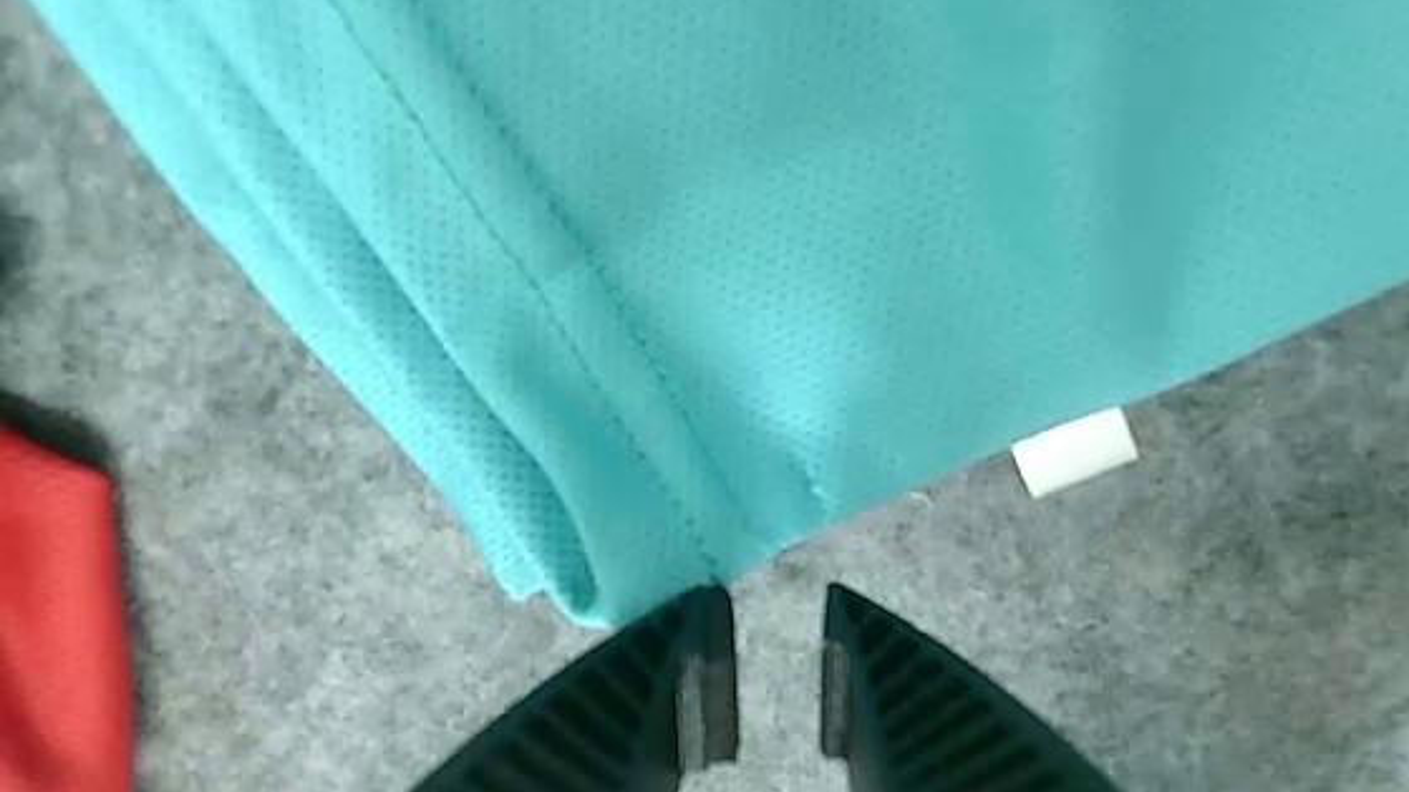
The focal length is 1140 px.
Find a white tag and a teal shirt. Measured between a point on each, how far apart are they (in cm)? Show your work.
White tag: pixel (1075, 452), depth ~ 14.1 cm
Teal shirt: pixel (833, 152), depth ~ 12.2 cm
Gap across the image ~ 4.5 cm
Depth gap = 14.1 - 12.2 = 1.9 cm
Total distance = sqrt(gap across the image**2 + depth gap**2) = sqrt(4.5**2 + 1.9**2) = 4.9 cm
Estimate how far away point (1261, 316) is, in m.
0.131
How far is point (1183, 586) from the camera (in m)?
0.155
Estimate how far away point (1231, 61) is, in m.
0.121
